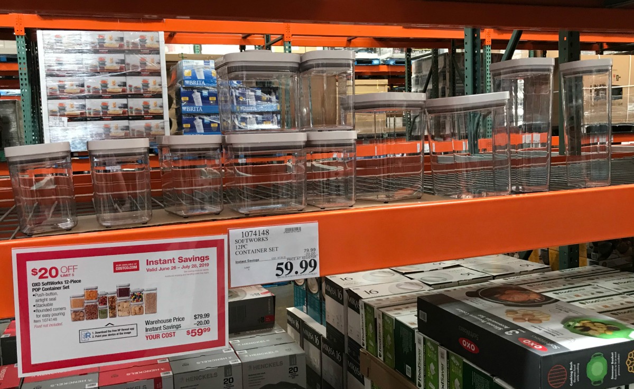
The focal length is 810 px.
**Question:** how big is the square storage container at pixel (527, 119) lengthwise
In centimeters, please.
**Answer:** about 25.5 centimeters

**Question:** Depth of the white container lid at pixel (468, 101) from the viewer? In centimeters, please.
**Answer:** about 146.0 centimeters

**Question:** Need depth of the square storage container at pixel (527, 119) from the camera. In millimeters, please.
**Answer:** about 1574 millimeters

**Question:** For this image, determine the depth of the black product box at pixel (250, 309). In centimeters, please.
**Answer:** about 225.9 centimeters

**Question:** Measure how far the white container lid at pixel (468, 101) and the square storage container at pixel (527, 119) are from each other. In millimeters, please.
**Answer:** about 179 millimeters

